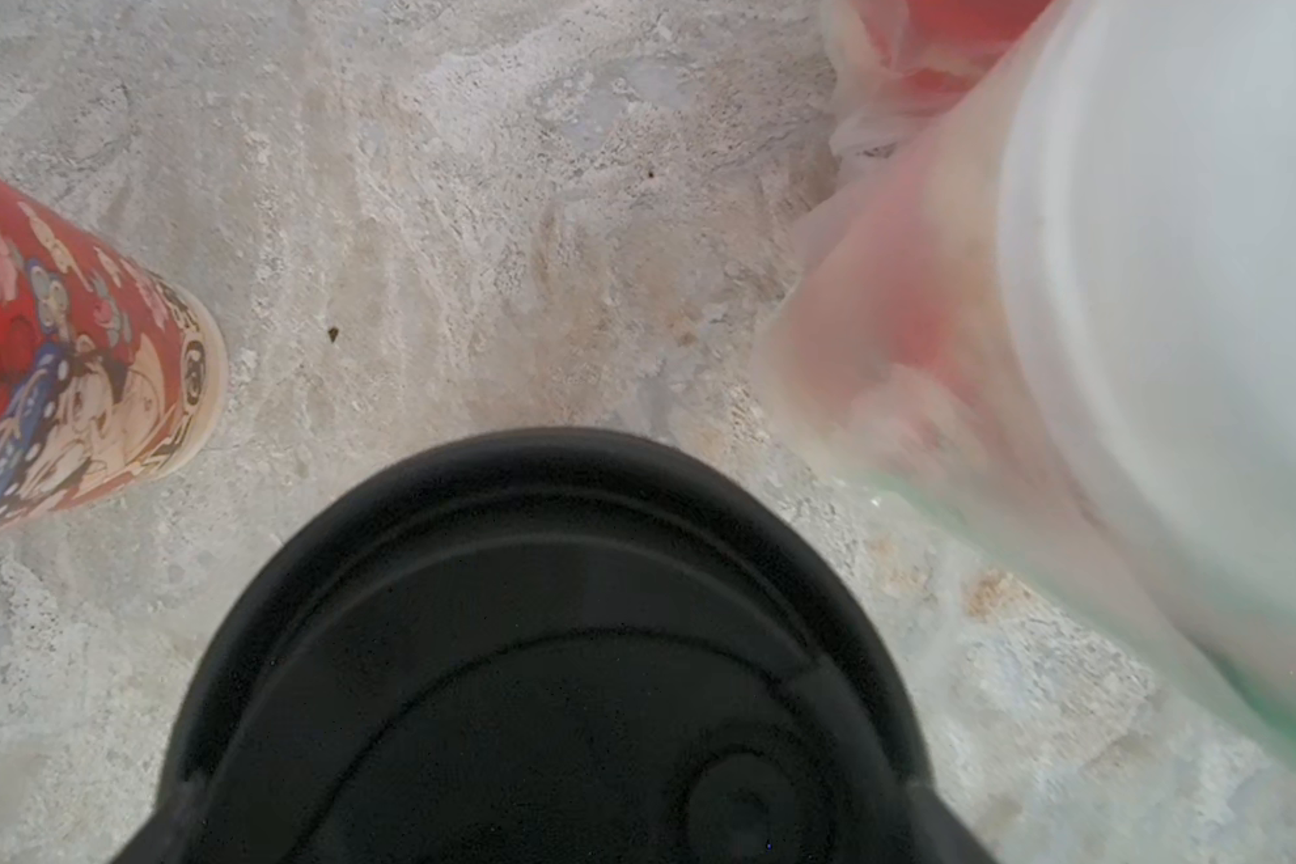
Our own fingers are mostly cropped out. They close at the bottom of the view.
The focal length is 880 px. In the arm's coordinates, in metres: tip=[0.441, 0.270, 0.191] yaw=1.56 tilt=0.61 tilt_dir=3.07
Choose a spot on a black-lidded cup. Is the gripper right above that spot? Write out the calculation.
Black-lidded cup: at (541, 770)
Going straight down, the gripper lands at: (577, 833)
Error right in the image ≈ -0.004 m
Error up in the image ≈ 0.010 m
Image right, in the arm's axes = (cos(yaw), sin(yaw)) = (cos(1.56), sin(1.56)) = (0.011, 1.000)
Image up, in the arm's axes = (-sin(yaw), cos(yaw)) = (-1.000, 0.011)
Move = error right · image right + error up · image up = -0.004 · (0.011, 1.000) + 0.010 · (-1.000, 0.011) = (-0.010, -0.004) m
Goal = tip + move = (0.441, 0.270) + (-0.010, -0.004) = (0.431, 0.266) m
Length of the move = √((-0.010)² + (-0.004)²) = 0.011 m
Lined up (within 0.02 m)? 0.011 < 0.02, so yes
